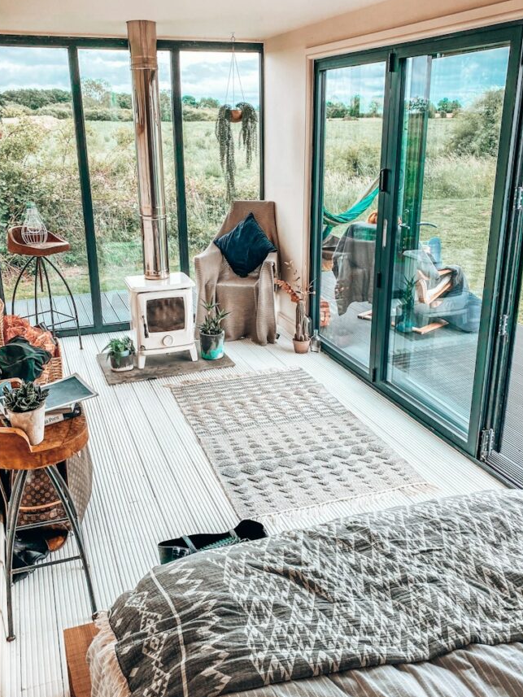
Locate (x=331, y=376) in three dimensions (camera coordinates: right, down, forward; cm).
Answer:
(49, 19, 454)

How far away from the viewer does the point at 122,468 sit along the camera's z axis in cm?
336

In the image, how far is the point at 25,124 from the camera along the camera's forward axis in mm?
4753

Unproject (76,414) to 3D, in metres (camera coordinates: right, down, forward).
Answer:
(-0.66, 0.23, 2.27)

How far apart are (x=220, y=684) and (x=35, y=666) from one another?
3.84 ft

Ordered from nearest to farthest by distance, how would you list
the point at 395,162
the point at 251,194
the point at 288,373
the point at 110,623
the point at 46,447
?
the point at 110,623 → the point at 46,447 → the point at 395,162 → the point at 288,373 → the point at 251,194

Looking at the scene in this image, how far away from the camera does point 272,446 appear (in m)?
3.56

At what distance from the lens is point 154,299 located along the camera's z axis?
15.0 ft

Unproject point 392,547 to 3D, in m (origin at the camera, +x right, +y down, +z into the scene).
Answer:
(0.34, 0.52, 1.70)

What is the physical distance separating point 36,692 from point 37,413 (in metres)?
0.89

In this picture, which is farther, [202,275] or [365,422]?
[202,275]

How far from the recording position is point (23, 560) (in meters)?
2.56

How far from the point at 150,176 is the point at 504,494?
3.38 metres

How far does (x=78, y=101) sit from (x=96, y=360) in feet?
6.54

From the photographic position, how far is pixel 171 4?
11.8 ft

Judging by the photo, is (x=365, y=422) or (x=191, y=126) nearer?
(x=365, y=422)

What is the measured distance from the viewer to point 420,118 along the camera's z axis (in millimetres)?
3520

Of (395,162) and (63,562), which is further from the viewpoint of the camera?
(395,162)

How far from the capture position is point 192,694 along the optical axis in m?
1.28

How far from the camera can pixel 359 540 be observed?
1738 millimetres

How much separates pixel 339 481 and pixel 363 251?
1.71 m

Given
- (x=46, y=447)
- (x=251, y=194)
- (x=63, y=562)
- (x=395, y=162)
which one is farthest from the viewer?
(x=251, y=194)

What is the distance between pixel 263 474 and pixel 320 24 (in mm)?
3045
